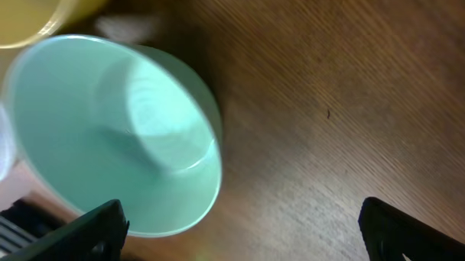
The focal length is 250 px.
Q: How far ahead along the tool axis is the yellow bowl at (40, 8) from the TCP (millimetres)? No need to be exact.
A: 84 mm
Q: How far ahead along the tool axis is the green cup at (112, 111) from the TCP (millimetres)? No need to be exact.
A: 88 mm
Q: Which way and how far, horizontally and vertically, to line the fingers up with the yellow bowl at (40, 8) (millimetres)? No need to be exact.
A: 117 mm left, 70 mm up
